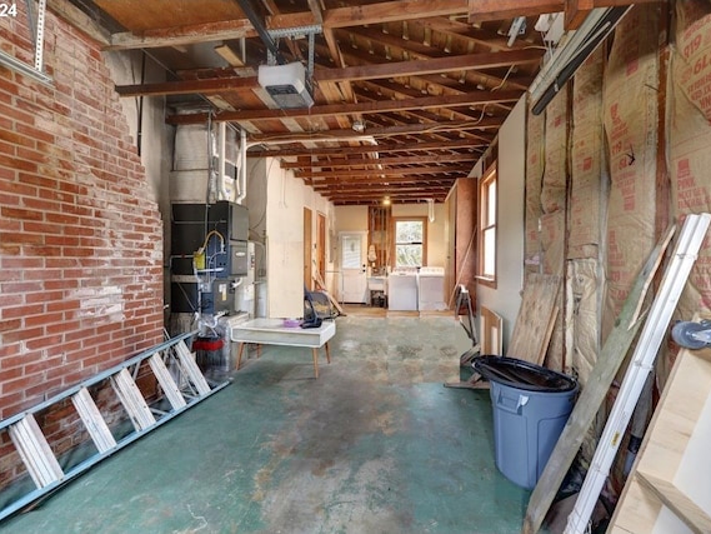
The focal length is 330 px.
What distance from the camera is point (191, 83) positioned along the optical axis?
8.86 feet

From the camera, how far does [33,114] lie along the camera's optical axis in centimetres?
192

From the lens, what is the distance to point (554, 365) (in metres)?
2.29

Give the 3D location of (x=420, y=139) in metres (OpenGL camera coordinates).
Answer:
(0.87, 1.69, -4.32)

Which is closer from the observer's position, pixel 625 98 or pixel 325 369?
pixel 625 98

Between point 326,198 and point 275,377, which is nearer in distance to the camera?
point 275,377

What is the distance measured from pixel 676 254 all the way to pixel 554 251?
3.67ft

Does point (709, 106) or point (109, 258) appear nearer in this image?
point (709, 106)

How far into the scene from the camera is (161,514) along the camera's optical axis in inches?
64.7

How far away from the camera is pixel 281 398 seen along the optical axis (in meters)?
3.01

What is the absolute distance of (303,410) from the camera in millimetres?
2762

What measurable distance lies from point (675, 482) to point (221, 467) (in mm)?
2177

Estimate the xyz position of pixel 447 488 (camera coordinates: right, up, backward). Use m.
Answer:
(0.52, -1.25, -1.83)

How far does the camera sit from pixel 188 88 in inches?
107

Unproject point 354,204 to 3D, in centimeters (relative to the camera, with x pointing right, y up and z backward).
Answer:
(-3, 177, -928)

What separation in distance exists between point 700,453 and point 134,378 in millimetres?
3145

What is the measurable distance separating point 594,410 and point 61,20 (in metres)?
3.72

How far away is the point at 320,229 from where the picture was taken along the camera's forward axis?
26.2 feet

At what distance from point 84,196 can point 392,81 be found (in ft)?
9.09

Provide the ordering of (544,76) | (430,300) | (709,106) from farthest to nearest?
(430,300) → (544,76) → (709,106)

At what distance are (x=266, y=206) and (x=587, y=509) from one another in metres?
4.59

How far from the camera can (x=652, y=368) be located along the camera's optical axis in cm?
140

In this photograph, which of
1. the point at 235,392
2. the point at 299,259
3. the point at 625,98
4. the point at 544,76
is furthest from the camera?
the point at 299,259
